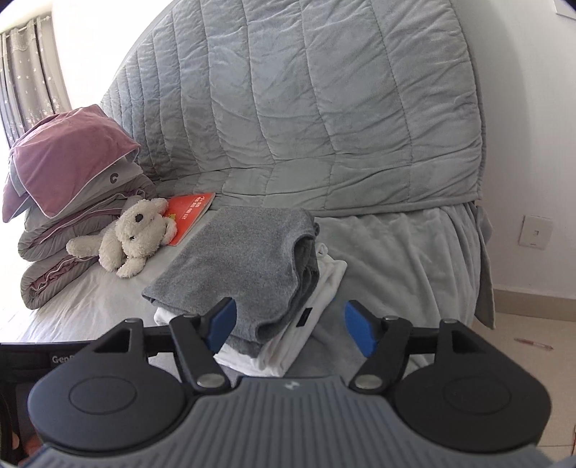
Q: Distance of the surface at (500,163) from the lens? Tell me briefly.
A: Roughly 41.7cm.
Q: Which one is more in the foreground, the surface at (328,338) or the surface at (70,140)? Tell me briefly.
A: The surface at (328,338).
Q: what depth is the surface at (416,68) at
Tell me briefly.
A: The camera is 28.6cm from the surface at (416,68).
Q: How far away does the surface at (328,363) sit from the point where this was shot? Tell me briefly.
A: Its depth is about 23.3cm.
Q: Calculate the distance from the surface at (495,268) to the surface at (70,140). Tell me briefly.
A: Just about 113.6cm.
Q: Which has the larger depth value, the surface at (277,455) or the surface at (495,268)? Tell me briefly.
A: I think the surface at (495,268).
